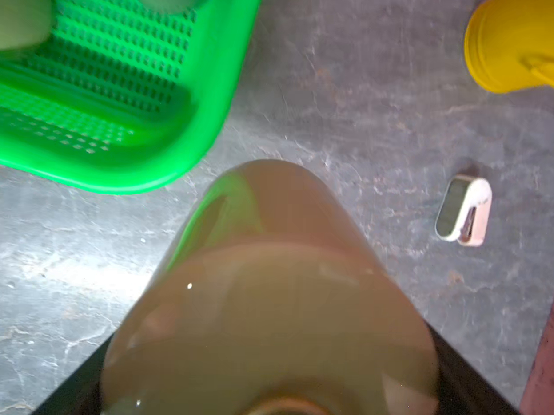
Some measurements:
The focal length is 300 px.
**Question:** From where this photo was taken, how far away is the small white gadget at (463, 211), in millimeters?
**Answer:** From where the picture was taken, the small white gadget at (463, 211) is about 296 millimeters away.

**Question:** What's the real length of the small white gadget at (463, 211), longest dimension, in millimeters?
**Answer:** Taking its longest dimension, the small white gadget at (463, 211) measures about 63 millimeters.

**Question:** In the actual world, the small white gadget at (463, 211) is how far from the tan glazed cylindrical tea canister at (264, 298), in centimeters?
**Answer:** The Euclidean distance from the small white gadget at (463, 211) to the tan glazed cylindrical tea canister at (264, 298) measures 30.5 centimeters.

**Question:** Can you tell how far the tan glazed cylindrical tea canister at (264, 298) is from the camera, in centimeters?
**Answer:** The distance between the lens and the tan glazed cylindrical tea canister at (264, 298) is 6.1 centimeters.

